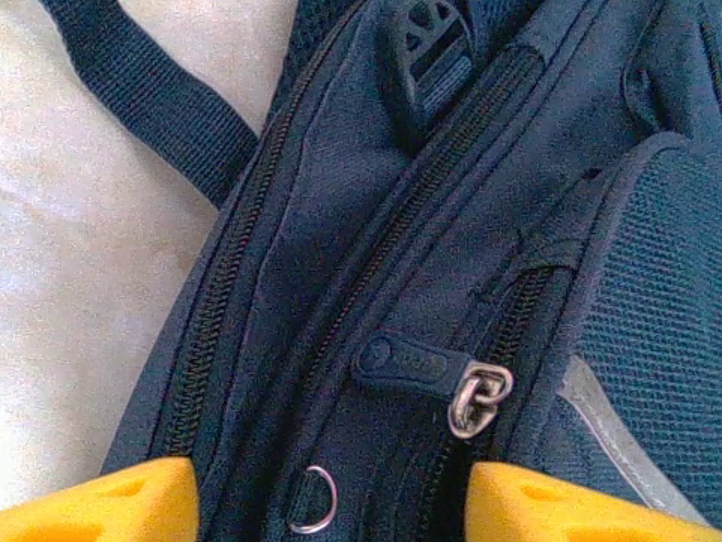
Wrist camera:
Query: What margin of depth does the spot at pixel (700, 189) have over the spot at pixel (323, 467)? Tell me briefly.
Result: 3.8 cm, approximately.
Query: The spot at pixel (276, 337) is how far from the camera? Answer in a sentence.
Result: The camera is 12.3 cm from the spot at pixel (276, 337).
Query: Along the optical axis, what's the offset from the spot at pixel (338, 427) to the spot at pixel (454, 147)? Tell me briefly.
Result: by 2.8 cm
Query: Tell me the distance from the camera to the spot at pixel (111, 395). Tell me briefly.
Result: Roughly 15.4 cm from the viewpoint.
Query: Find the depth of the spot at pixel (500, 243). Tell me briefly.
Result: Somewhere near 13.3 cm.
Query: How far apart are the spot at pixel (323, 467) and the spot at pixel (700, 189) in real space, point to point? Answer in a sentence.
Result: I'd say 11.6 cm.
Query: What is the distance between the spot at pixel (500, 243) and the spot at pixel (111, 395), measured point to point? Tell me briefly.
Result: Roughly 10.7 cm in a straight line.
